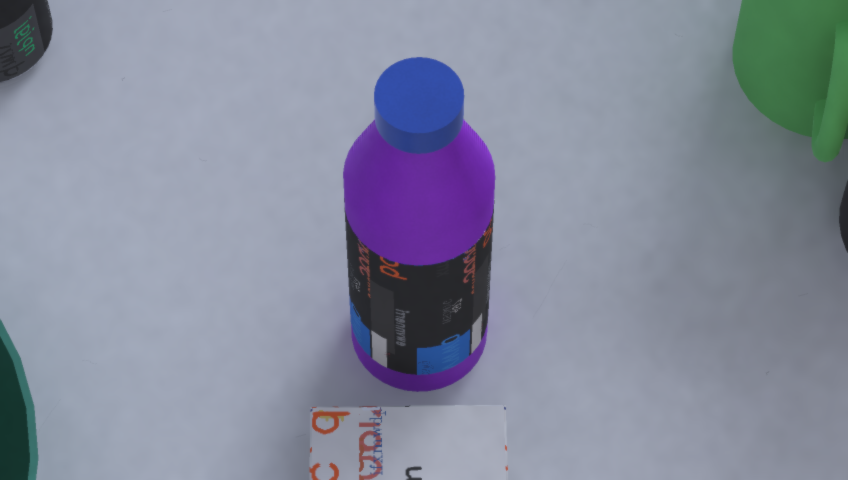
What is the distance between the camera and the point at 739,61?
1.008 metres

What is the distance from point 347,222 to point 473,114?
155 millimetres

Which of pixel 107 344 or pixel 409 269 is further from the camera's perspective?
pixel 107 344

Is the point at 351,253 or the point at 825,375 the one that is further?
the point at 825,375

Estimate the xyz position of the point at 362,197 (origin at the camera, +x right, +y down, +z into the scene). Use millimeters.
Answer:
(-21, -15, 843)

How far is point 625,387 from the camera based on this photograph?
0.947 metres

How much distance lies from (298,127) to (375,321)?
5.09 inches

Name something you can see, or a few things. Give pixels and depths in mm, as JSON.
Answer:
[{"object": "bottle", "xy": [419, 231], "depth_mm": 840}]

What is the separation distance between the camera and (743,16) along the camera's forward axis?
3.245 ft

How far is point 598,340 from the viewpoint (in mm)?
957

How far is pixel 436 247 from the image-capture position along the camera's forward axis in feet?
2.782

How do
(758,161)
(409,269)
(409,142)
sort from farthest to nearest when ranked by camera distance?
(758,161) → (409,269) → (409,142)

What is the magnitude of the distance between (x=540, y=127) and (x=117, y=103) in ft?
0.574

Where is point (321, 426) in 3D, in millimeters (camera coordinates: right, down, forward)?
(-38, 70, 912)

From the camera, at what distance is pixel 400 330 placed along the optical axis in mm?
903

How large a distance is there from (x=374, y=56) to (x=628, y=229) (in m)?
0.132

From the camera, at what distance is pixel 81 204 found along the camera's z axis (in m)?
0.987

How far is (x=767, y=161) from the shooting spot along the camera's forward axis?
0.998m
